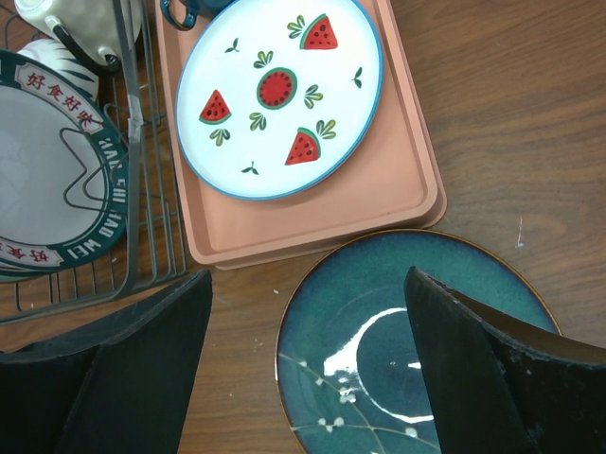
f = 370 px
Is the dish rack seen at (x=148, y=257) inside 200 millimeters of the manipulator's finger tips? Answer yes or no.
no
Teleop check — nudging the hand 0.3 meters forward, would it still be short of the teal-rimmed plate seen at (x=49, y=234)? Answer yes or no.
no
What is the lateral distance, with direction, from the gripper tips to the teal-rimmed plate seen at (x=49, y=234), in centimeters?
23 to the left
